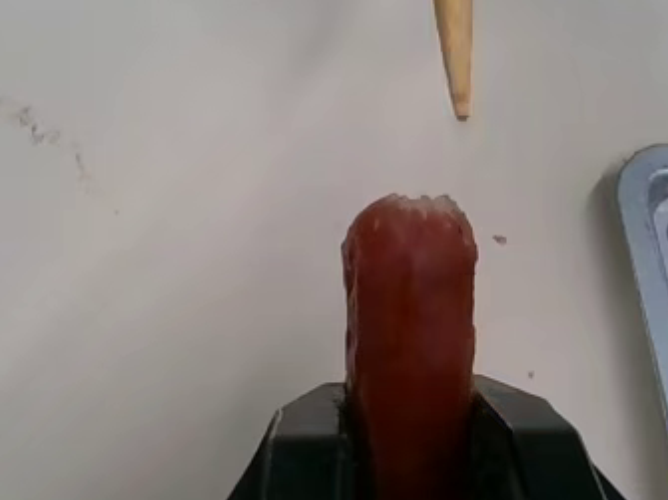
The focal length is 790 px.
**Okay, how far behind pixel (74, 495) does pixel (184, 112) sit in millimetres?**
About 50 mm.

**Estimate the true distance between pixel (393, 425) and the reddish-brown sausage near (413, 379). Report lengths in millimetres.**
About 6 mm.

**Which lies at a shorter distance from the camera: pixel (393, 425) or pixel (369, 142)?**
Pixel (393, 425).

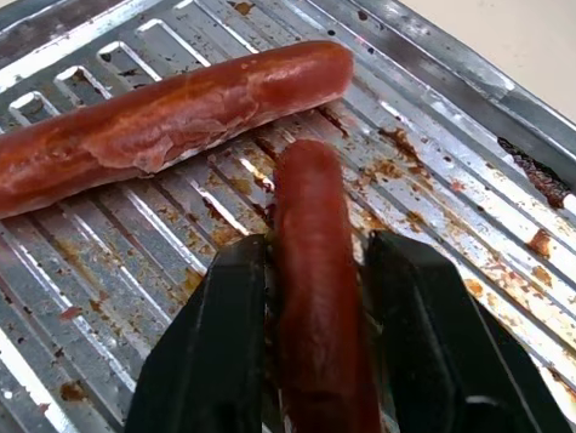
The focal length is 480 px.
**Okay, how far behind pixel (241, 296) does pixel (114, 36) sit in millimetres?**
About 65 mm.

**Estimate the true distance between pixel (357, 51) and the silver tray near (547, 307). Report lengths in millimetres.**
About 86 mm.

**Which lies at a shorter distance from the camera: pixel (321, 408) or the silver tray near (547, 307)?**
Pixel (321, 408).

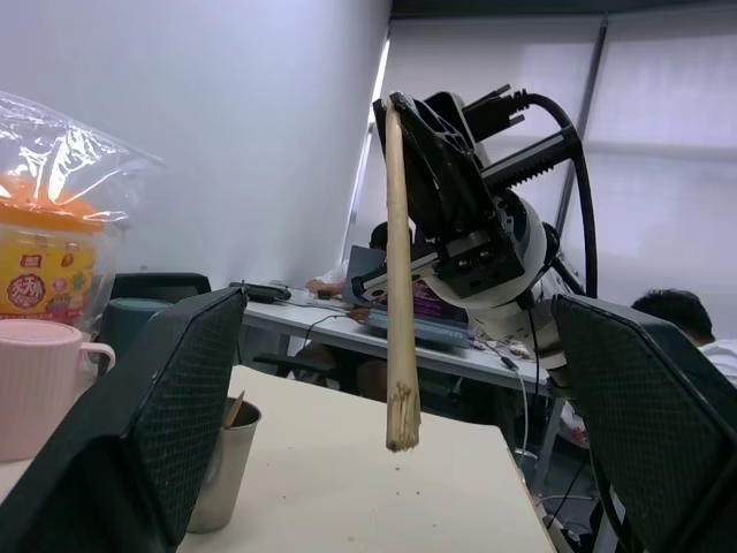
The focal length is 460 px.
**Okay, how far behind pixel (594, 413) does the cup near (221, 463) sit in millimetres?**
About 240 mm.

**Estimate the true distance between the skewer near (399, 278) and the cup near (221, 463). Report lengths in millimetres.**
About 279 mm.

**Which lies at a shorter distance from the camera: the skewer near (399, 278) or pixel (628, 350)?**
Pixel (628, 350).

